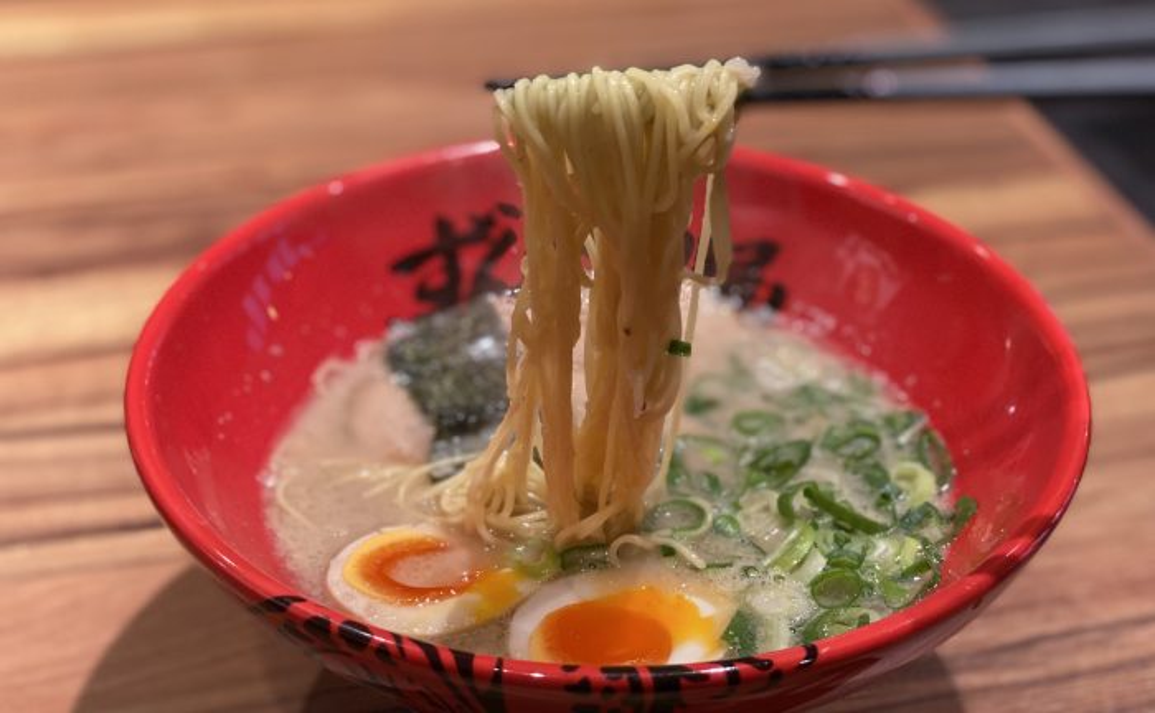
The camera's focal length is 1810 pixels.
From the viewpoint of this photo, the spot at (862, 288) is 0.481 m away.
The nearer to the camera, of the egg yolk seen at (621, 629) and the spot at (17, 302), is the egg yolk seen at (621, 629).
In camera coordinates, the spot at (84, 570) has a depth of 0.442 m.
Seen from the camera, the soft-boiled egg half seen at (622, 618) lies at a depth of 0.385 m.
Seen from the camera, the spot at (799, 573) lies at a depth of 0.402 m.
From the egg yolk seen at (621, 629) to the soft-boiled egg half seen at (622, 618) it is 0.004 m.
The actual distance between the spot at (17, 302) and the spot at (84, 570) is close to 0.127 m.
